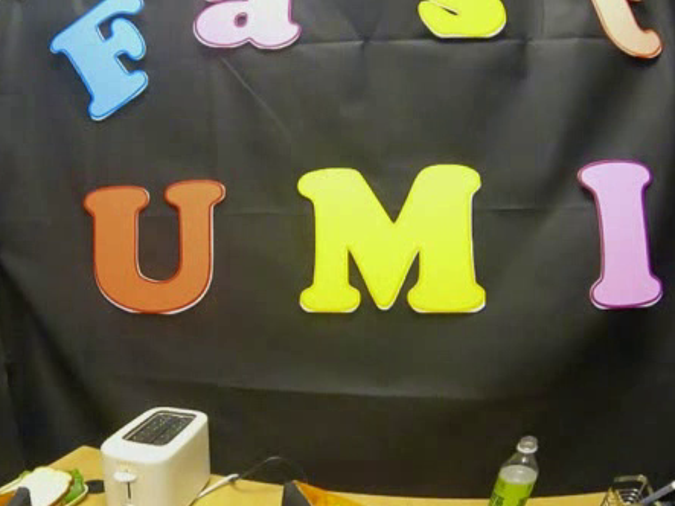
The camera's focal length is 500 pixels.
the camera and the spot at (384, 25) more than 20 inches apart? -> yes
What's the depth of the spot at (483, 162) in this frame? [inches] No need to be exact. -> 33 inches
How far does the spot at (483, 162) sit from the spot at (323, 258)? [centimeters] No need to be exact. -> 35 centimeters
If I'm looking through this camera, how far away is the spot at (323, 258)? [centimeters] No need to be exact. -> 87 centimeters
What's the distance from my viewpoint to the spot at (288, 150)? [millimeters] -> 865 millimeters
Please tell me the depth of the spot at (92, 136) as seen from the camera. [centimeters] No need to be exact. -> 89 centimeters
